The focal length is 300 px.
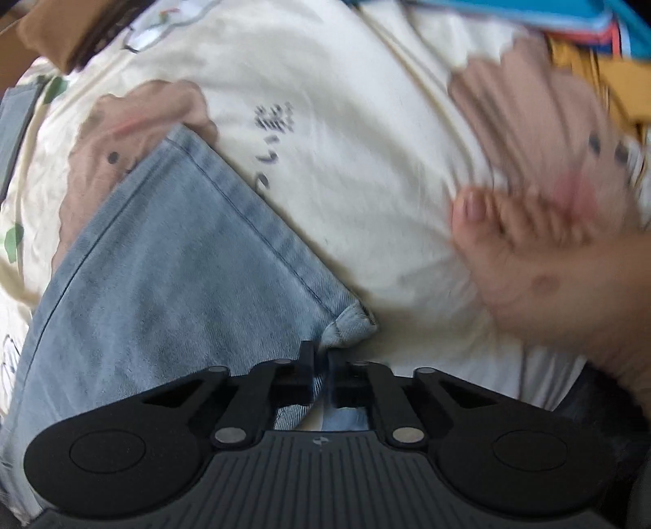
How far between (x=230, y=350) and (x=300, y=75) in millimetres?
198

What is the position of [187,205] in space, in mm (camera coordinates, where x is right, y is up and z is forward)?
(-97, 52, 195)

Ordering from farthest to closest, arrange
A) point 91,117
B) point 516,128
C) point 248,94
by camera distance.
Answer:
point 91,117 → point 248,94 → point 516,128

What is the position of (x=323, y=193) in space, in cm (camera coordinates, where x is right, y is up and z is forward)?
(-0.1, 5.4, 18.7)

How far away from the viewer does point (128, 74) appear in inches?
8.06

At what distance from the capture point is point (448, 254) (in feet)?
0.59

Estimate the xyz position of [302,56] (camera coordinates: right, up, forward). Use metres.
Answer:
(-0.017, 0.167, 0.183)

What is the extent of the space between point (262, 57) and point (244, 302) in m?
0.19

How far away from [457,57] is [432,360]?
0.695ft

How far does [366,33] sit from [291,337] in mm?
219

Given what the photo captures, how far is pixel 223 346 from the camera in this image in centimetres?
18.5

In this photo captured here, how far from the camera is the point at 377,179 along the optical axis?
0.18 m

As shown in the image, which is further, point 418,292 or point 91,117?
point 91,117

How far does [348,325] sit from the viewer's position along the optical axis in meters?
0.17

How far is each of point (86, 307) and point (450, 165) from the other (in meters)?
0.30

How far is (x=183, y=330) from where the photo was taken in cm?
18.8

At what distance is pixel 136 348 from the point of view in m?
0.19

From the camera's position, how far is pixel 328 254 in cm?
18.5

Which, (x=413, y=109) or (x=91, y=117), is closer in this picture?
(x=413, y=109)

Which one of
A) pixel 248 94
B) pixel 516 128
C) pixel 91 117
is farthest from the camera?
pixel 91 117

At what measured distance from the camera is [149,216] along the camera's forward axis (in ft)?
0.65

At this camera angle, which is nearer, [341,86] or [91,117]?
[341,86]

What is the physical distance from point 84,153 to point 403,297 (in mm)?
307
